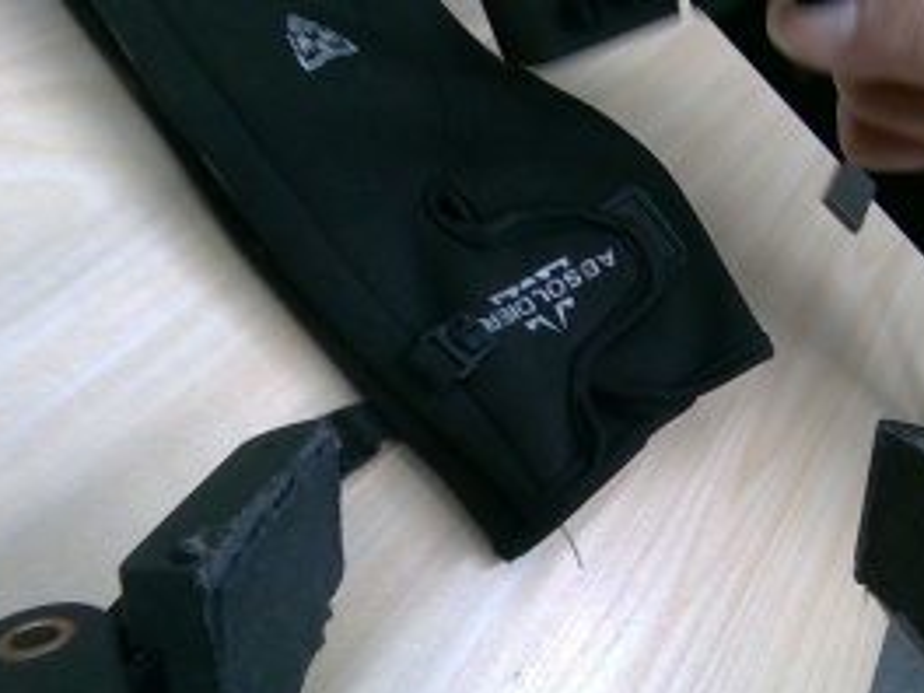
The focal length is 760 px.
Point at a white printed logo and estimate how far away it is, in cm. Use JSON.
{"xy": [537, 302], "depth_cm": 19.4}
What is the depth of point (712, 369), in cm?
21.3
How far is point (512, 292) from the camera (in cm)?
19.2
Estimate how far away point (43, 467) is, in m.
0.135
